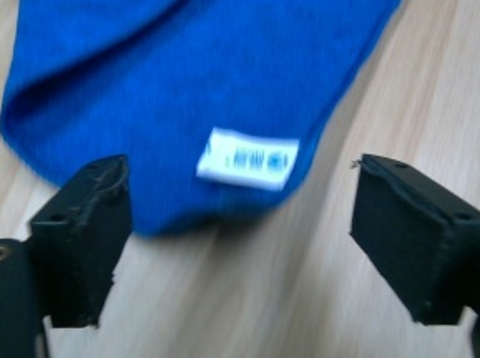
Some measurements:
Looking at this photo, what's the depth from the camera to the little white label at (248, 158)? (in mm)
Around 146 mm.
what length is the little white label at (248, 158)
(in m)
Around 0.036 m.
